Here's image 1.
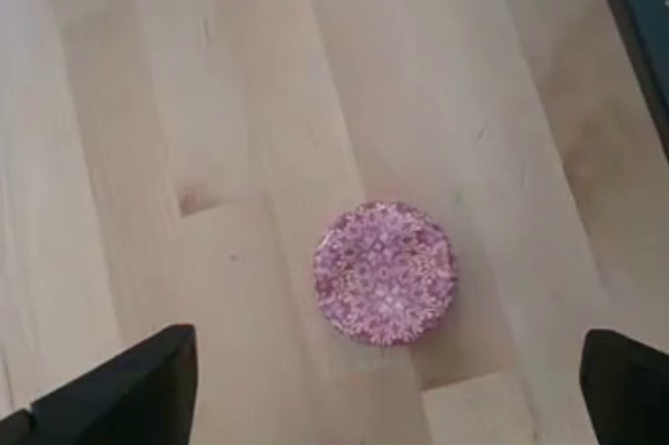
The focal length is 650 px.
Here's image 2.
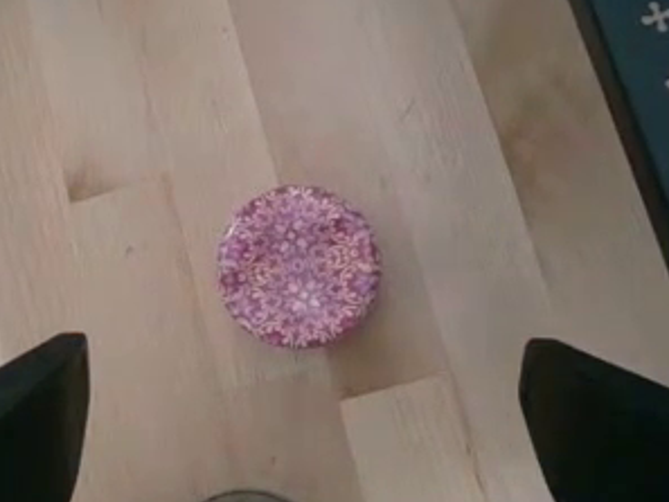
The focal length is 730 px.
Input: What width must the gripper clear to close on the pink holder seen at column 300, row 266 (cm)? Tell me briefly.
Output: About 6.0 cm.
